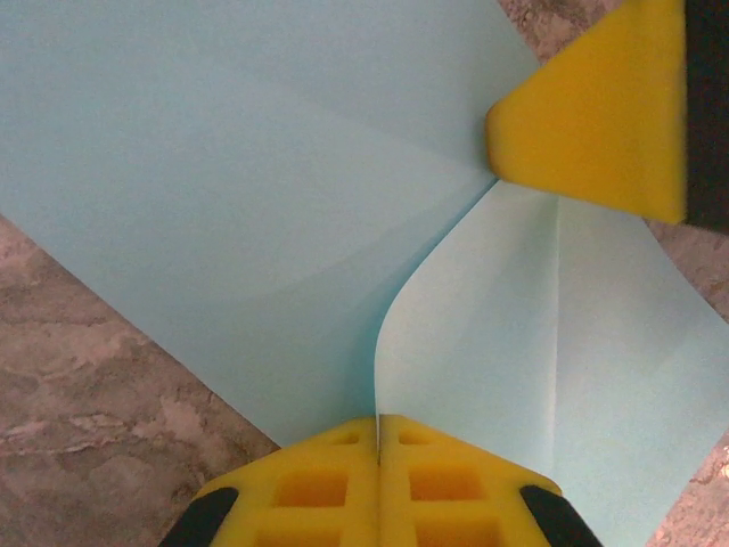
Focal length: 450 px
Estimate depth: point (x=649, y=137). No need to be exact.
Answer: 0.06 metres
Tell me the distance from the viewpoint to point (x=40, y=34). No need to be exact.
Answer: 0.07 metres
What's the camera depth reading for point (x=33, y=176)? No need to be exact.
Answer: 0.07 metres
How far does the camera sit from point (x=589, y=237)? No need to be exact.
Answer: 0.11 metres
